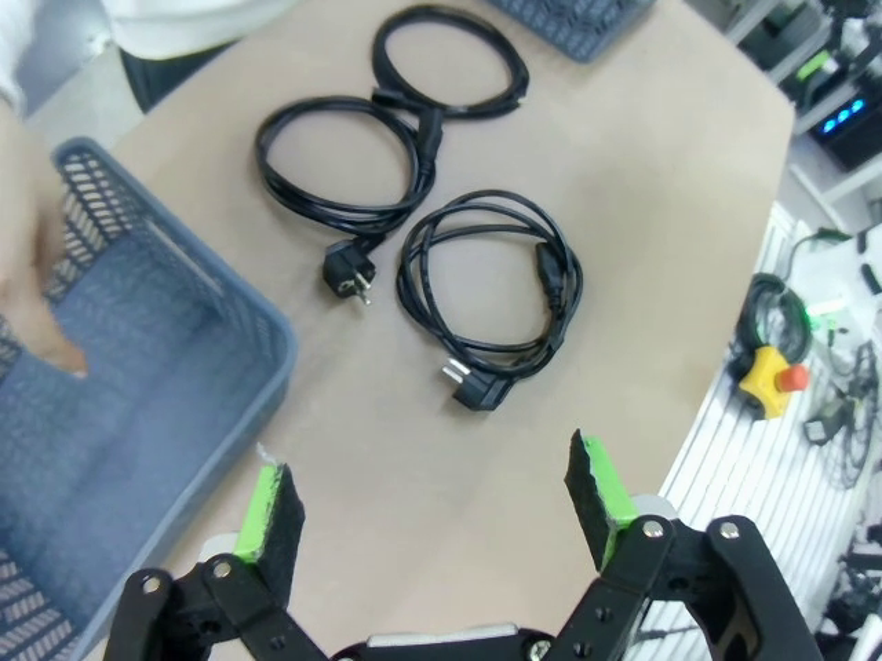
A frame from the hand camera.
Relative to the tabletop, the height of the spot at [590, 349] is zero centimetres.
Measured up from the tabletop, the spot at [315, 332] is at zero centimetres.
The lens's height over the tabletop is thirty-eight centimetres.
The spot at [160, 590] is twenty-eight centimetres above the tabletop.
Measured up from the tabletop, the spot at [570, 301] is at two centimetres.
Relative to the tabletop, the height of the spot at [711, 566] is thirty centimetres.
